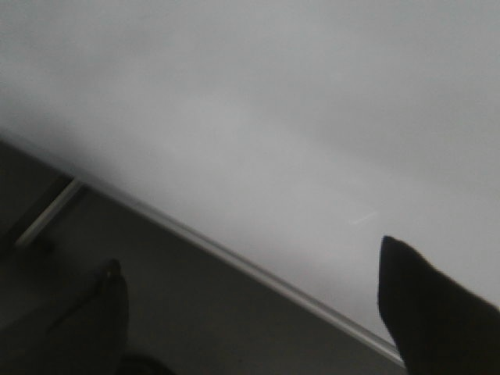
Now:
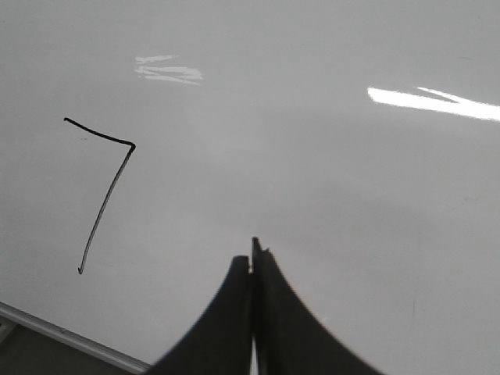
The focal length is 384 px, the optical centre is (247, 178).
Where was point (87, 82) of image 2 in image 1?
out of view
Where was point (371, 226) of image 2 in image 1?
[488, 156]
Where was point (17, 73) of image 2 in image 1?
out of view
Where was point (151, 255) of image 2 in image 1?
[228, 146]
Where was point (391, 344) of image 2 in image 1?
[471, 275]
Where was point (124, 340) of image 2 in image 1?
[196, 217]
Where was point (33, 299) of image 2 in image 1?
[112, 166]
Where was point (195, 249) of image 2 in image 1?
[275, 147]
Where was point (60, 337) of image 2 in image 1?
[137, 203]
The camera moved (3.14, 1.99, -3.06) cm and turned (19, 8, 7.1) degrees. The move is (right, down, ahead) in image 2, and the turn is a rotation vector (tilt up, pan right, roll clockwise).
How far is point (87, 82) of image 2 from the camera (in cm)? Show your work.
In image 1: out of view, so can't triangulate
Estimated depth ≈ 39.8 cm
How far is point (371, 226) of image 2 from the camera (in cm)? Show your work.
In image 1: (488, 156)
Lens distortion: small
Corrected for the turn = (488, 156) rotated by (-19, -8, -7.1) degrees = (427, 257)
Disparity in x = 427 - 371 = 56 px
Pixels from centre = 427 - 247 = 180 px
Depth = (focal length × move right - pixels from centre × move ahead) / disparity = (384 × 3.14 - 180 × (-3.06)) / 56 = (1205.76 - (-550.8)) / 56 = 1756.56 / 56 = 31.4 cm
